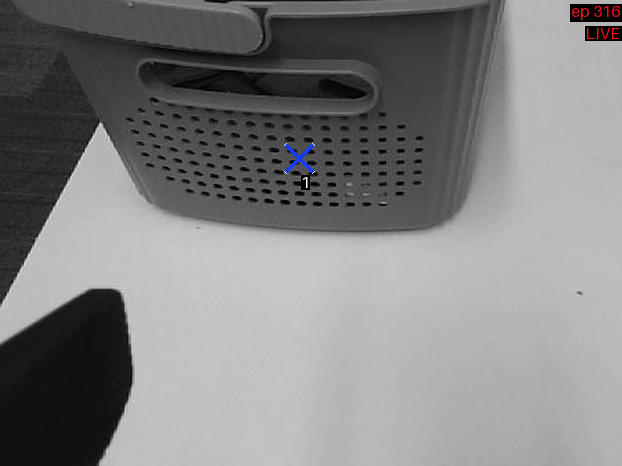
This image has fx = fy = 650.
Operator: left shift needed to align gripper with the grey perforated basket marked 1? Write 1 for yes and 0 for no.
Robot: 1
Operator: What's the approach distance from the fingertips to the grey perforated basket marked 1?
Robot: About 24.7cm.
